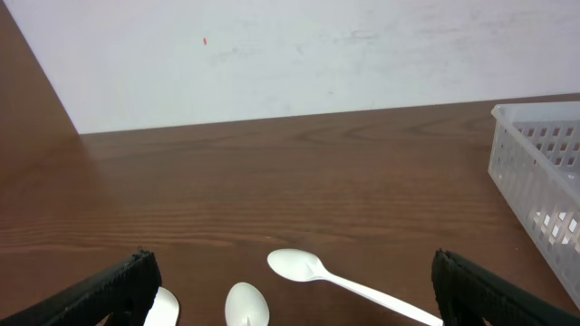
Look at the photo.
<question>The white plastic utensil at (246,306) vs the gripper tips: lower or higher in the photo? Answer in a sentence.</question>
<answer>In the photo, the white plastic utensil at (246,306) appears lower than the gripper tips.</answer>
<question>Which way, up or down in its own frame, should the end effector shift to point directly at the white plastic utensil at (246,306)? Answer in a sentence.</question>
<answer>To aim directly at the white plastic utensil at (246,306), the end effector must shift, in its own frame, down.</answer>
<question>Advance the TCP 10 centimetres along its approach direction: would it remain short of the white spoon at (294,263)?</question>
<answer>yep</answer>
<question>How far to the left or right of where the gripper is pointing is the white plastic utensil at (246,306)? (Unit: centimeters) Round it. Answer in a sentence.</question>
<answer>For the fingers to line up with the white plastic utensil at (246,306), the hand should shift 4 centimetres left.</answer>
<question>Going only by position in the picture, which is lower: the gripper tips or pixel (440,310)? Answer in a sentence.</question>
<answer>In the picture, pixel (440,310) appears lower than the gripper tips.</answer>
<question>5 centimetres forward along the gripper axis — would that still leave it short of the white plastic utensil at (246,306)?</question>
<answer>yep</answer>
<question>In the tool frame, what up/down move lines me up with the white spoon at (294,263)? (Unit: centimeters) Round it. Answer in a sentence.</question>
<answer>The TCP, moving up or down in the gripper's frame to center on the white spoon at (294,263), needs to go 15 centimetres down.</answer>
